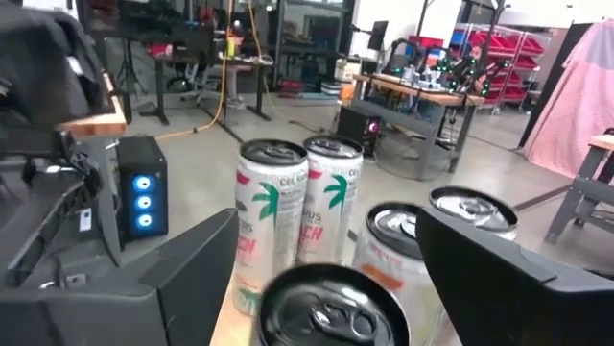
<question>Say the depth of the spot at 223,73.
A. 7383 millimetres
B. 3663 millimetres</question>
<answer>B.</answer>
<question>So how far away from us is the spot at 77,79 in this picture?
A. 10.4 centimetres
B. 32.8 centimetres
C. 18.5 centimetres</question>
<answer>C.</answer>
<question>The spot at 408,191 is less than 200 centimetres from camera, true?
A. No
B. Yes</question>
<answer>A.</answer>
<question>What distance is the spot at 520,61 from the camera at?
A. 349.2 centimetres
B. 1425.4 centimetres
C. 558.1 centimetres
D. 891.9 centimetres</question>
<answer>C.</answer>
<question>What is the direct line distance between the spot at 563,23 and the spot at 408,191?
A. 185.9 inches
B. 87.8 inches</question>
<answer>A.</answer>
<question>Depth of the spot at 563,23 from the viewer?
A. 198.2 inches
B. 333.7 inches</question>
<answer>A.</answer>
